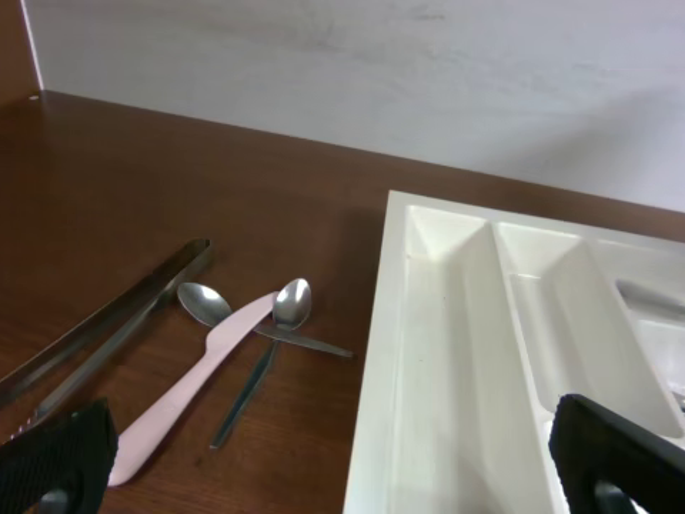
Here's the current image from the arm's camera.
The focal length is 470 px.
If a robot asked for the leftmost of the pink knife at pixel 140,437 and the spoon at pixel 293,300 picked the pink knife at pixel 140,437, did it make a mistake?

no

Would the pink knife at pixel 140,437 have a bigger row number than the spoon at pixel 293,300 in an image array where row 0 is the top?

yes

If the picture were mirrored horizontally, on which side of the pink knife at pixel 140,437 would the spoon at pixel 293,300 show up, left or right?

left

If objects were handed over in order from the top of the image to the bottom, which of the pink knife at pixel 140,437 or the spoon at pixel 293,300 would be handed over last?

the pink knife

